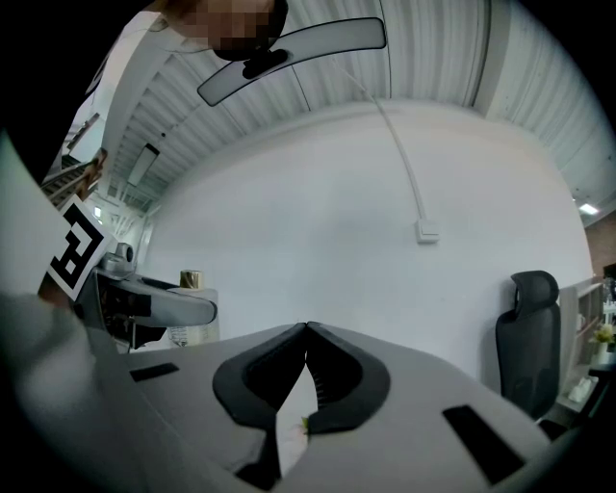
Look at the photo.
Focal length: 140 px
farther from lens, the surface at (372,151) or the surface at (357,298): surface at (372,151)
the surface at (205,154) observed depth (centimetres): 136.9
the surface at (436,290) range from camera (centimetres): 40.2
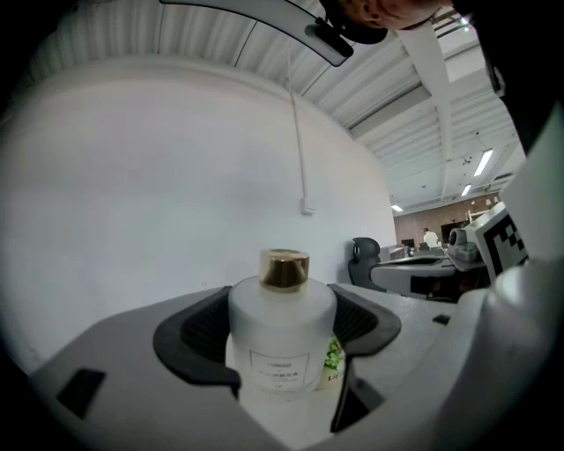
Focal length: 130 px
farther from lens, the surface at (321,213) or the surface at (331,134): surface at (331,134)
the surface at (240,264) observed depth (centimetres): 49.8
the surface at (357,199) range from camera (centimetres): 110.4
